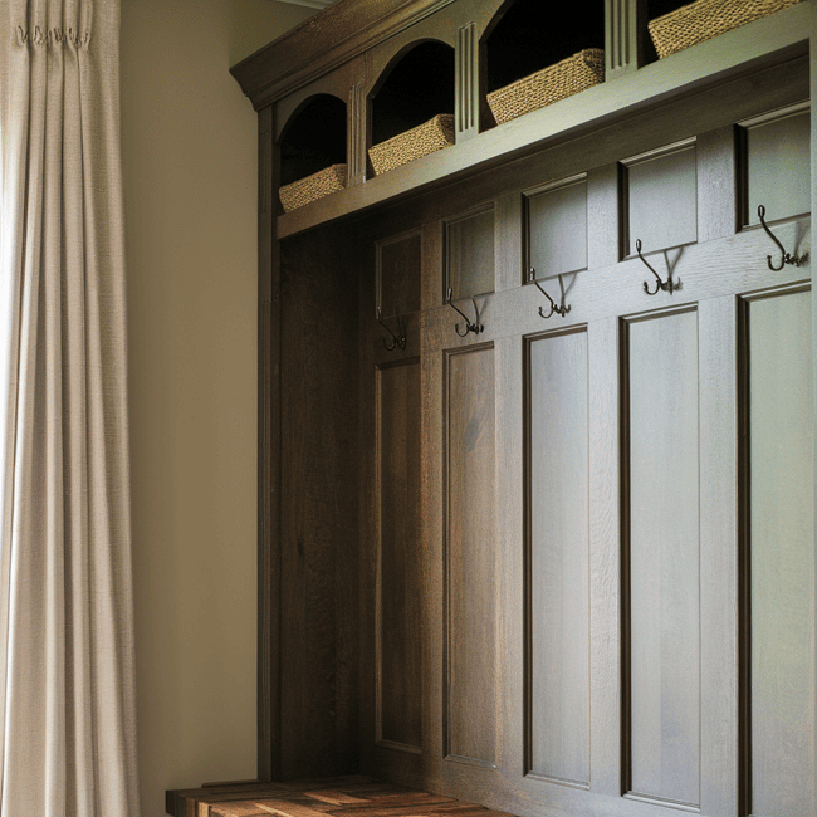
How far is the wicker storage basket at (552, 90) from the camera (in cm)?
282.4
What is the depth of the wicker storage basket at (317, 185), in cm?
374.0
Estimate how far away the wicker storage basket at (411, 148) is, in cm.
325.0
